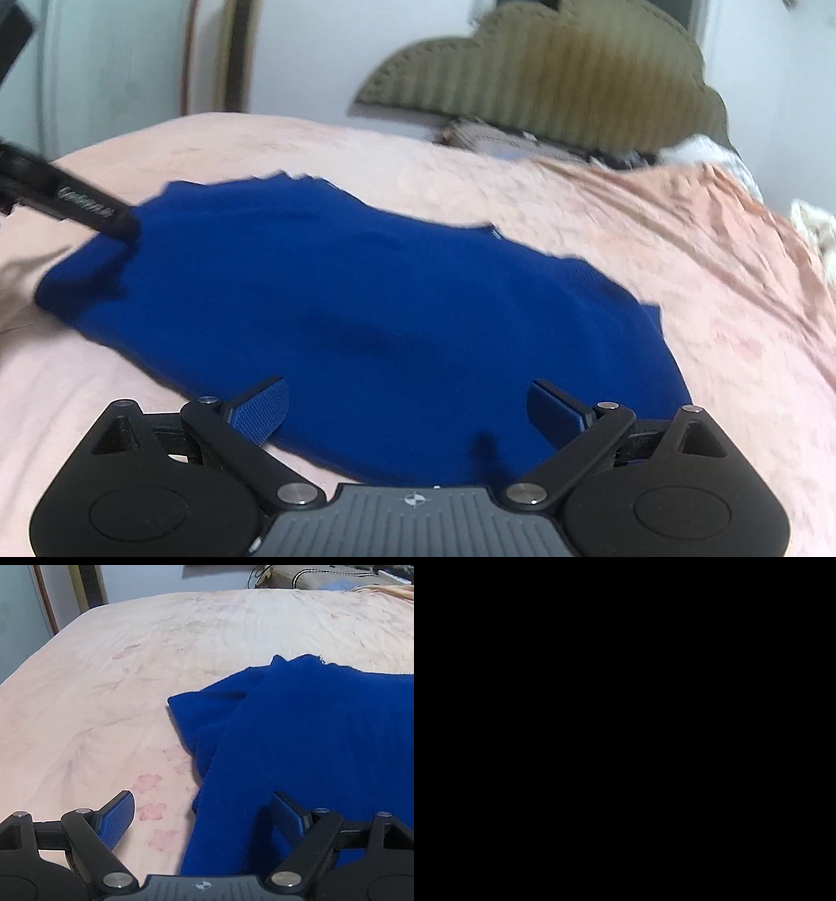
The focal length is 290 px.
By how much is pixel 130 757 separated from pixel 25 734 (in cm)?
14.6

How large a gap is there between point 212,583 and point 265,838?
1387 mm

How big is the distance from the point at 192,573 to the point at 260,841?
138.1cm

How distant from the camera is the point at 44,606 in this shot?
3.896ft

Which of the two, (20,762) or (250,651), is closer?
(20,762)

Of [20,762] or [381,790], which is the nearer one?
[381,790]

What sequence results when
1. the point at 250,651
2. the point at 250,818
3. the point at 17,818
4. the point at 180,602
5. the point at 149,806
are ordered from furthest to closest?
the point at 180,602, the point at 250,651, the point at 149,806, the point at 250,818, the point at 17,818

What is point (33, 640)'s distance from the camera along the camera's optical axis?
1.093 metres

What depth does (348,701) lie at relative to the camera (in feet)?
0.805

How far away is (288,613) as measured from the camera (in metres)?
0.473

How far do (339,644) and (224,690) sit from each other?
212 millimetres

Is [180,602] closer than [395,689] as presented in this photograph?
No

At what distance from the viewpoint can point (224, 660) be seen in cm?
35.1

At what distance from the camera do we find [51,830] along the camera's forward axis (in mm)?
90

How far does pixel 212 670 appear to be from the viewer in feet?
1.102

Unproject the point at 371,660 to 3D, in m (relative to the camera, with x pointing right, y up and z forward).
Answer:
(0.221, 0.098, 0.333)

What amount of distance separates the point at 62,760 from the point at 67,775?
0.022 meters

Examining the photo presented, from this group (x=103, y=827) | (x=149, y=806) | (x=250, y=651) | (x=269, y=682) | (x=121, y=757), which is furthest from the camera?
(x=250, y=651)

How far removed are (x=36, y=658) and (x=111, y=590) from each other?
1001 mm

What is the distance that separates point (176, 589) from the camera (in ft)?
4.243

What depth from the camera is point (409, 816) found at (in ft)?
0.509

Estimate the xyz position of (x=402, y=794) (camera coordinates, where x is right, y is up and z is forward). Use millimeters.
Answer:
(140, -45, 168)

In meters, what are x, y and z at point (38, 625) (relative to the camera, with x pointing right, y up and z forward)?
(-0.815, 0.519, 1.147)
